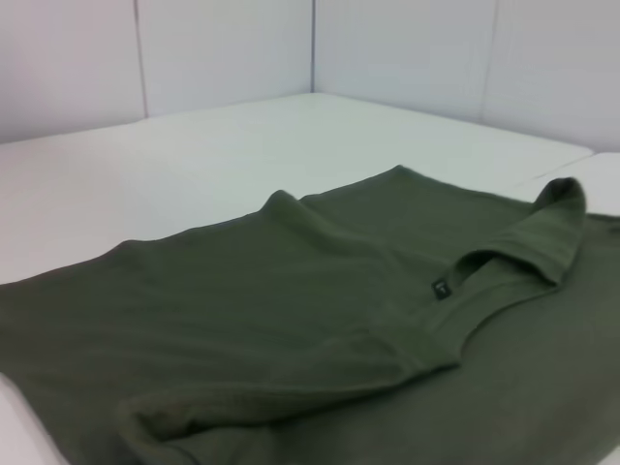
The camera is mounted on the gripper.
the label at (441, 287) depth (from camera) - 0.46 m
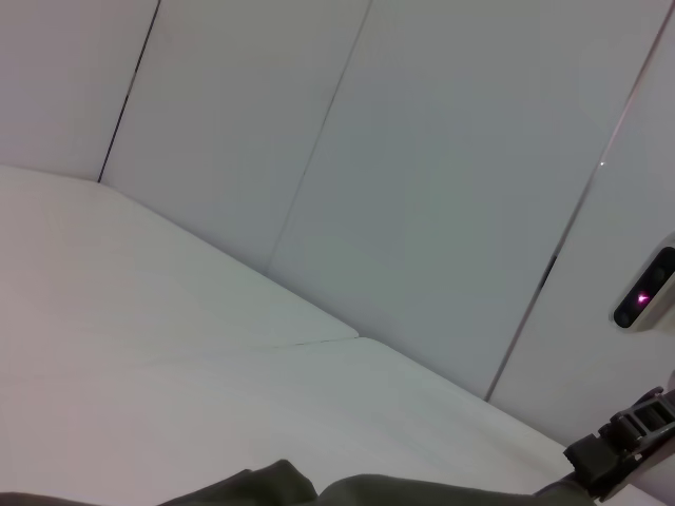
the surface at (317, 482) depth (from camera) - 0.46 m
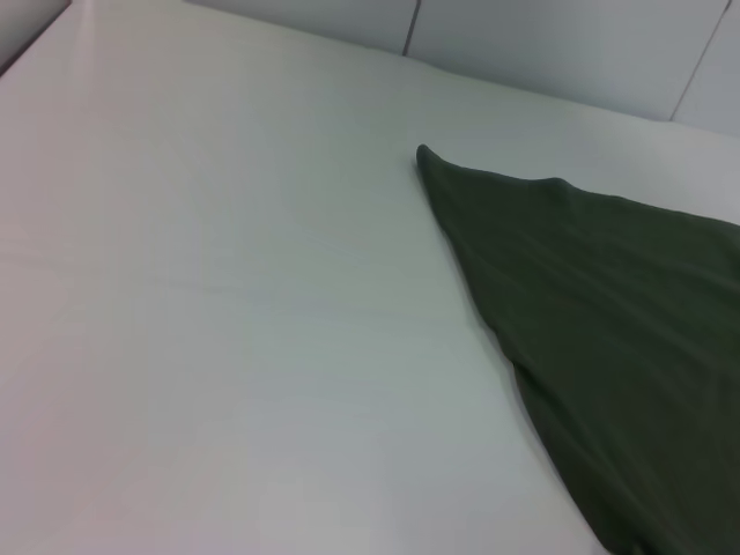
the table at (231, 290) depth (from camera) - 0.38 m
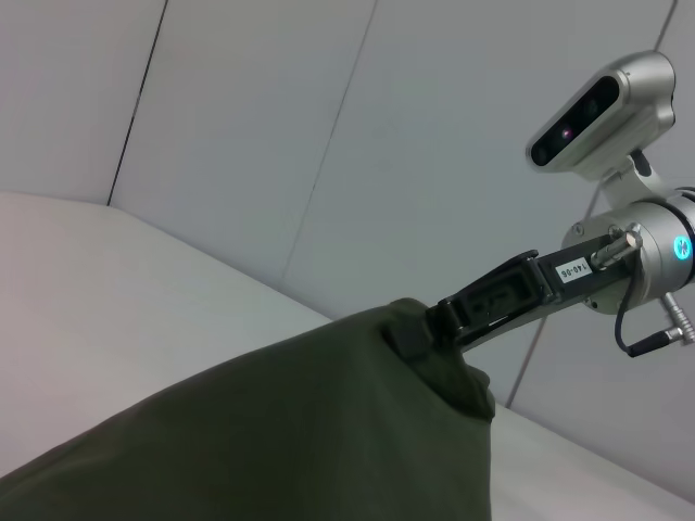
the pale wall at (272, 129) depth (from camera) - 1.06 m
